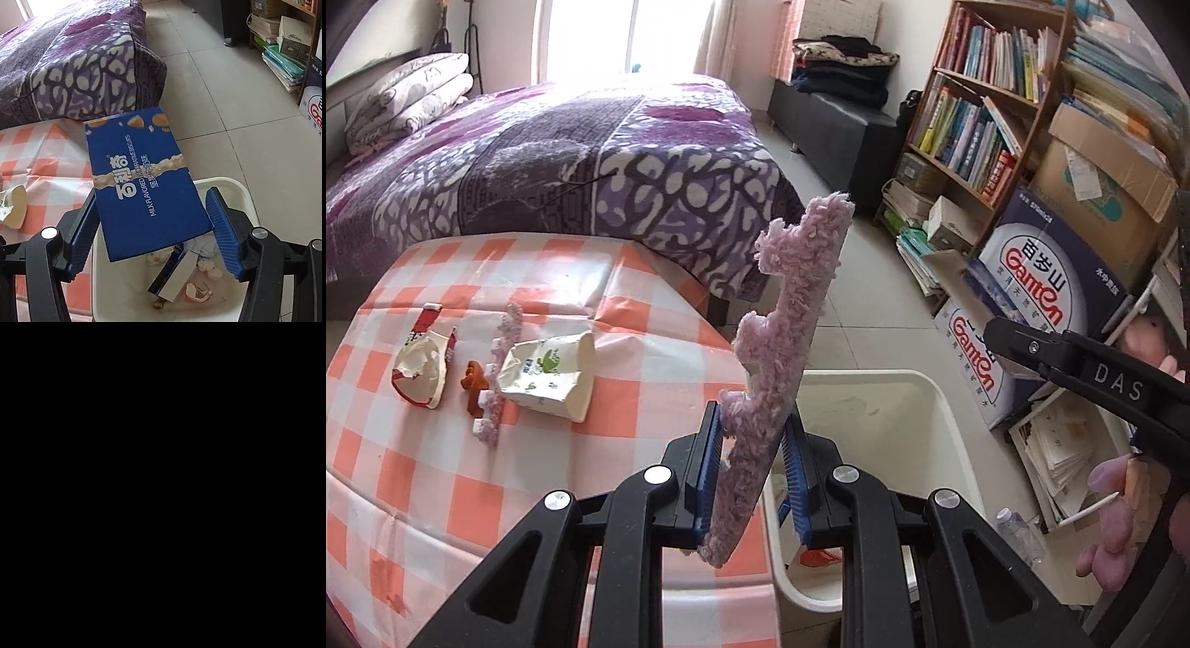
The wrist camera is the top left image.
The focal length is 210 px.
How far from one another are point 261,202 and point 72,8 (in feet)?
4.485

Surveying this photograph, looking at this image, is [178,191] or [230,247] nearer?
[230,247]

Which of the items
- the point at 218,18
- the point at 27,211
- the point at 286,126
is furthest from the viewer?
the point at 218,18

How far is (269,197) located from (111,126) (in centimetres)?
54.0

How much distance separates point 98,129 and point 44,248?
79mm

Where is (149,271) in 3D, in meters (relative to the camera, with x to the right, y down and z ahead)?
(-0.025, 0.265, 0.460)

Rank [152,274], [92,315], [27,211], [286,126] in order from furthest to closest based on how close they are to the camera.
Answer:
[286,126] → [152,274] → [27,211] → [92,315]

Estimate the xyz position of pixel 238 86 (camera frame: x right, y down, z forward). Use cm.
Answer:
(32.6, -30.1, 80.7)

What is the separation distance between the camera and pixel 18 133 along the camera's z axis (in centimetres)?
46.2

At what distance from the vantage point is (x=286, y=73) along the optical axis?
0.642m

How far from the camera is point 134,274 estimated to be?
38.4 centimetres

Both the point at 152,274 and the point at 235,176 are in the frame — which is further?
the point at 235,176

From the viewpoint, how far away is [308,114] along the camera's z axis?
61.6 cm

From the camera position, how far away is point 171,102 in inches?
32.20

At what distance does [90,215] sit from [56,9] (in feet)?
5.747

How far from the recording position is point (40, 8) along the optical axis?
1.771 metres

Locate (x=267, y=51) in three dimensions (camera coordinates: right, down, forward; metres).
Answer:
(0.441, -0.433, 0.712)

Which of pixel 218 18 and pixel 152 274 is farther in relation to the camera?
pixel 218 18

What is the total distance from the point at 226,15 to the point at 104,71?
782mm

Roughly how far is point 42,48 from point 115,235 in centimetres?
72.5

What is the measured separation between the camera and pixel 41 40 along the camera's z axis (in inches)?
24.77

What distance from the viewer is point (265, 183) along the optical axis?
0.560m

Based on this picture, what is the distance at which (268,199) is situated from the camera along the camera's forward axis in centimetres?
53.1
